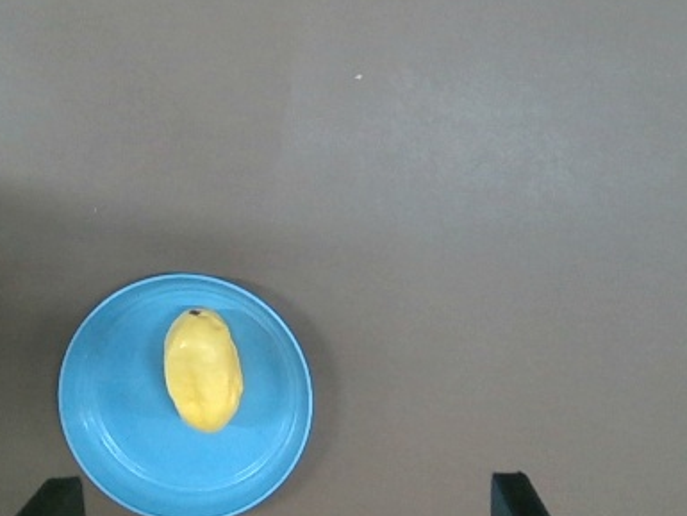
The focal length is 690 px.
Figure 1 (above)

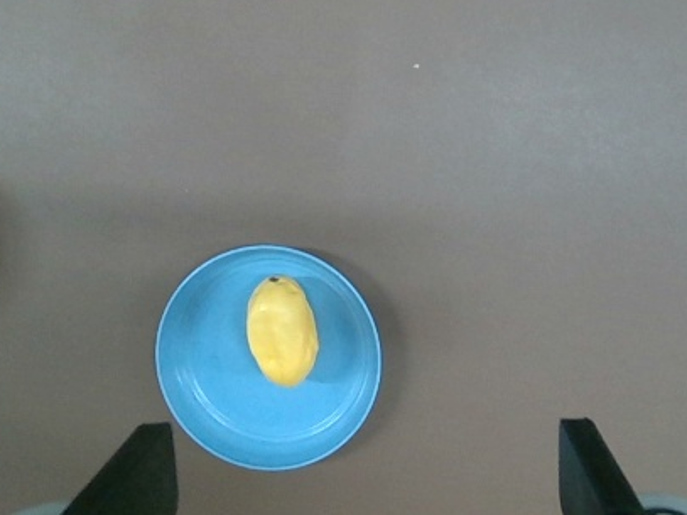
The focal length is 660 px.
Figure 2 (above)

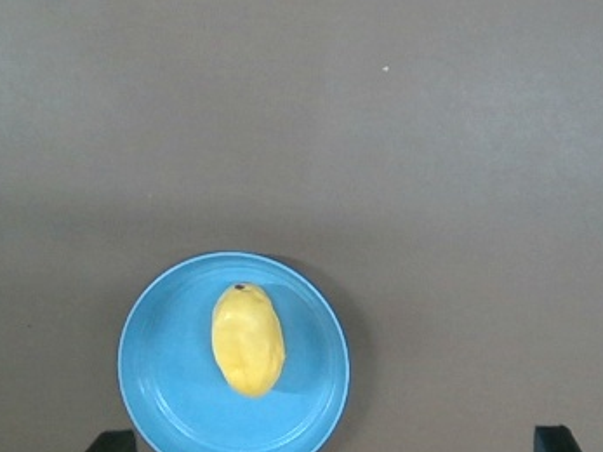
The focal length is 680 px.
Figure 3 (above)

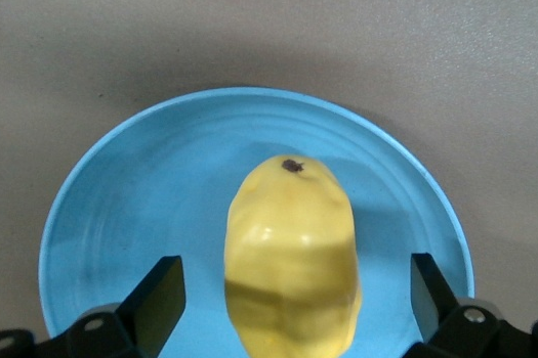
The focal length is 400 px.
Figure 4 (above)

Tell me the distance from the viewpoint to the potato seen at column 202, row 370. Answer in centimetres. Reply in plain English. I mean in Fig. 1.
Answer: Roughly 49 cm.
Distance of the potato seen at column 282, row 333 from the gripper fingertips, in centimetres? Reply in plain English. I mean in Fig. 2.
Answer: 37 cm, roughly.
